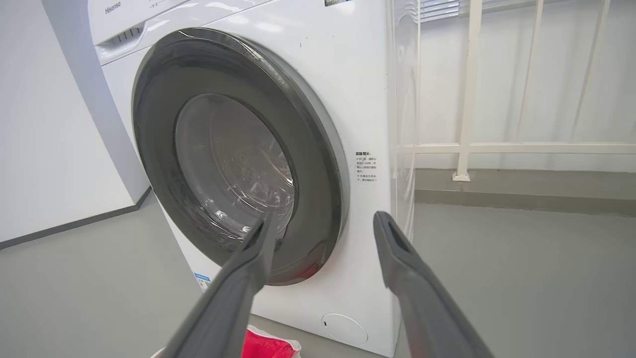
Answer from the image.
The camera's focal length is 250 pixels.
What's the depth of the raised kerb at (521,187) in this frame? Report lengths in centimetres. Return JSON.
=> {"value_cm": 96.8}
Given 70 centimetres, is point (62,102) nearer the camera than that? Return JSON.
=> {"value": false}
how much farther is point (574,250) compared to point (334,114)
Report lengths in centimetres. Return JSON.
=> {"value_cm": 35.1}
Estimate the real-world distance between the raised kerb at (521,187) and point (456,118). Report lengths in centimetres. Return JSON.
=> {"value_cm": 39.1}
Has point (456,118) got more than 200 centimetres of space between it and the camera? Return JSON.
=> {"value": false}
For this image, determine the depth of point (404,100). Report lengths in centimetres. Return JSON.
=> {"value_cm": 40.1}
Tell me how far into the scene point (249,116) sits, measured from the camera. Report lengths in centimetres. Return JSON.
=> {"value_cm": 41.2}
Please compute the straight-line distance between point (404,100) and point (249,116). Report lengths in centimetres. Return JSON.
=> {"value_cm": 26.2}
